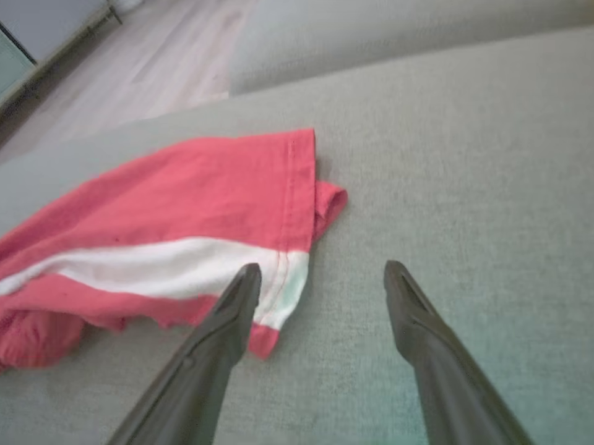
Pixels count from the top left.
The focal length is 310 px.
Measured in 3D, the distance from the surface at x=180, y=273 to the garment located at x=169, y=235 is 1.0 inches.
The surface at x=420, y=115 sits 9.1 inches from the camera.
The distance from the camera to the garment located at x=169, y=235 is 6.8 inches.
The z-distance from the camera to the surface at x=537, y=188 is 6.5 inches.
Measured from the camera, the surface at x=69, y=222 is 8.8 inches away.
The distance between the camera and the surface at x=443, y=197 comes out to 7.0 inches.
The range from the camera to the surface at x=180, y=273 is 6.3 inches.
